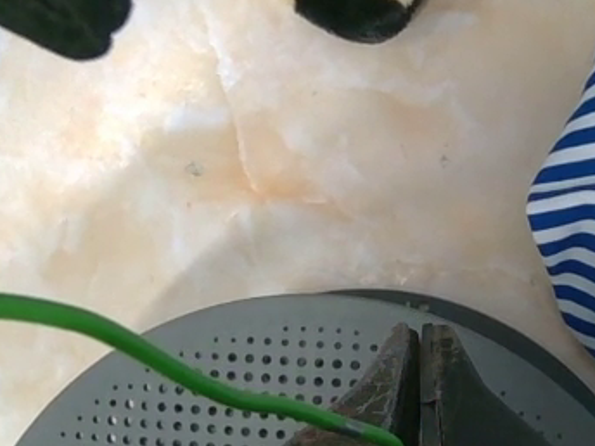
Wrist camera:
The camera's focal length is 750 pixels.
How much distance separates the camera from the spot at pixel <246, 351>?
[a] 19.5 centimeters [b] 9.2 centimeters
a
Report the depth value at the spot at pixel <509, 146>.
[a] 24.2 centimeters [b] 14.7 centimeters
a
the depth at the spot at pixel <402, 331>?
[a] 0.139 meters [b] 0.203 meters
a
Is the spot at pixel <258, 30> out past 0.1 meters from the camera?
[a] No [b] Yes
b
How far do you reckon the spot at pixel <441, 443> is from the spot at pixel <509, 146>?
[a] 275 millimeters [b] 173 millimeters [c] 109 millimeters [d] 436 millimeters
b
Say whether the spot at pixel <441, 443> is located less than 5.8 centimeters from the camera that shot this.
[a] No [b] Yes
a
